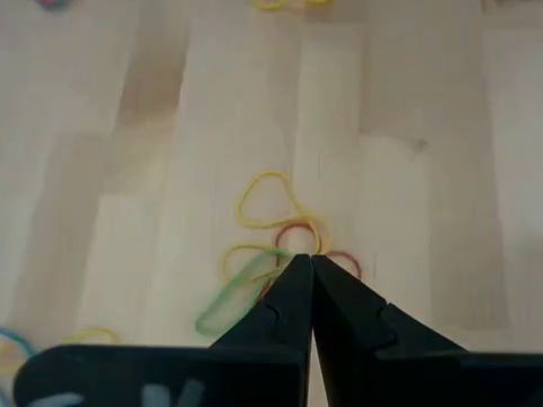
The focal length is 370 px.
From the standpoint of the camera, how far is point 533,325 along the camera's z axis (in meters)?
0.226

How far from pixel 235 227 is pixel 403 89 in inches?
6.38

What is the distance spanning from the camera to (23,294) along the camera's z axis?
24.8 cm

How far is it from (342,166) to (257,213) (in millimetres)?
69

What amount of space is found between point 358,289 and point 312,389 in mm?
169

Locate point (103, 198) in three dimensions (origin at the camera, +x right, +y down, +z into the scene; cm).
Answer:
(-12.3, -0.4, 26.5)

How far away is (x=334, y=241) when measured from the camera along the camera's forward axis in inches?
9.74

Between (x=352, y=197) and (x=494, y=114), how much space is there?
12.3 centimetres

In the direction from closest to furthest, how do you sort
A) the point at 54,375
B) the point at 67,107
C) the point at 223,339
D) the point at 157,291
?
the point at 54,375 → the point at 223,339 → the point at 157,291 → the point at 67,107

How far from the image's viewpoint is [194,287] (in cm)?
24.3

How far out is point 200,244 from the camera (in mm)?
252

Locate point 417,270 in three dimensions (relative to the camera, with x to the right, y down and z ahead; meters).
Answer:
(0.095, 0.044, 0.239)

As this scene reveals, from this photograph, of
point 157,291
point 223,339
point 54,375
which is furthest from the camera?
point 157,291

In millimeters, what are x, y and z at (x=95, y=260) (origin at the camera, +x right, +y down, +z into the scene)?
(-123, 40, 252)

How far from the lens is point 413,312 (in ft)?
0.760

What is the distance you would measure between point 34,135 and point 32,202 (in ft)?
0.187

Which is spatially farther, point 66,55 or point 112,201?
point 66,55

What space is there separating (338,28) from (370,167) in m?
0.122

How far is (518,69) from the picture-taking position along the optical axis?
0.277 m

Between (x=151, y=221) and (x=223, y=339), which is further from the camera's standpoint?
(x=151, y=221)

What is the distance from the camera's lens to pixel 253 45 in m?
0.297

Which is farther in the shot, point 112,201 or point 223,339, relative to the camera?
point 112,201

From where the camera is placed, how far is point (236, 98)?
28.3 centimetres
